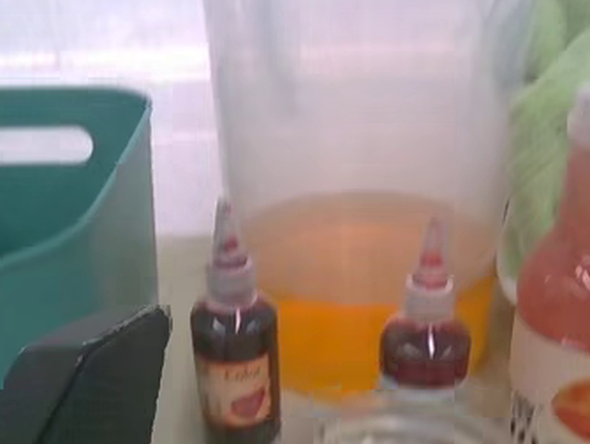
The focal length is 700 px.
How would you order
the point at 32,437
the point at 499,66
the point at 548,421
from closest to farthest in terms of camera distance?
the point at 32,437
the point at 548,421
the point at 499,66

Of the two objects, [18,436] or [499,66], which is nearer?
[18,436]

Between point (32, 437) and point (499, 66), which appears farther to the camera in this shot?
point (499, 66)

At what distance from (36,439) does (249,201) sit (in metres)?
0.298

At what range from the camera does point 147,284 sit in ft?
1.239

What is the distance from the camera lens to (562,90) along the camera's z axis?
318mm

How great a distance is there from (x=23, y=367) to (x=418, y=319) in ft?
0.707

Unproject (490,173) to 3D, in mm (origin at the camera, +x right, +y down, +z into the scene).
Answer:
(96, -24, 333)

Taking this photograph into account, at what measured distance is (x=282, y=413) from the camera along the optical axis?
1.181 feet

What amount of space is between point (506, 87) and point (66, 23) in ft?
1.410

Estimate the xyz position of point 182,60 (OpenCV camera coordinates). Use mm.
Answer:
(-100, -144, 630)

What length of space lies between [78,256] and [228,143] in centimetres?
13.1

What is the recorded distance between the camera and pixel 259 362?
30.0 centimetres

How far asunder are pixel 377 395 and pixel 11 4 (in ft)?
1.641

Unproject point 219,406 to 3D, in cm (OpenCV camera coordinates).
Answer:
(-3.3, 8.2, 30.6)

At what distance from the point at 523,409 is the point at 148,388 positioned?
21.5 centimetres

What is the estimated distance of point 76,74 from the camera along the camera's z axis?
0.627 metres

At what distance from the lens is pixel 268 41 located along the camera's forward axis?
1.058 ft

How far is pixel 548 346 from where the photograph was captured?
25.1 centimetres

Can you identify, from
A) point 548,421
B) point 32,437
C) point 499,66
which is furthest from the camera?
point 499,66

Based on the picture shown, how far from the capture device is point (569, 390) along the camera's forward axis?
250 mm

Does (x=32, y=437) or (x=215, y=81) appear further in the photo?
(x=215, y=81)

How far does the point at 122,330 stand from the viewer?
8.3 cm
